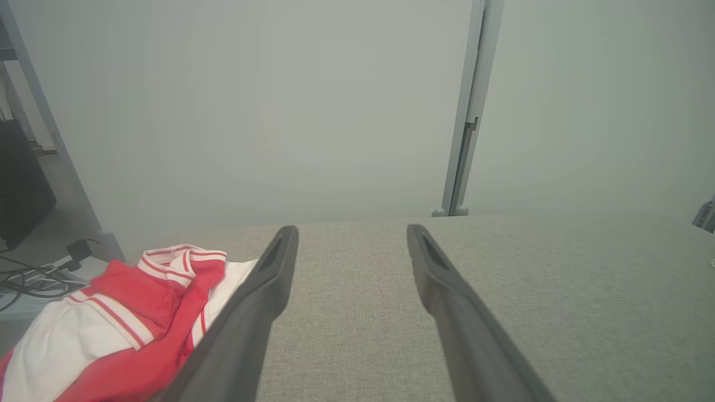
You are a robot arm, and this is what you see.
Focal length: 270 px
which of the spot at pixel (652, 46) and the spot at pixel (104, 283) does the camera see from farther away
the spot at pixel (652, 46)
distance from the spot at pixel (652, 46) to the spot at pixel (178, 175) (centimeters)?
around 124.5 centimetres
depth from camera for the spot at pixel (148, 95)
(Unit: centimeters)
around 58.6 centimetres
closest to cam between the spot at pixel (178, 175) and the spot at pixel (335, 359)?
the spot at pixel (335, 359)
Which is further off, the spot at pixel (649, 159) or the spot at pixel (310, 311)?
the spot at pixel (649, 159)
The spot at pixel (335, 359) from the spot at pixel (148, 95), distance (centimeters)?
around 66.2 centimetres
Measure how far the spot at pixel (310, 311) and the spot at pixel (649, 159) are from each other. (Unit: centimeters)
around 108.7 centimetres
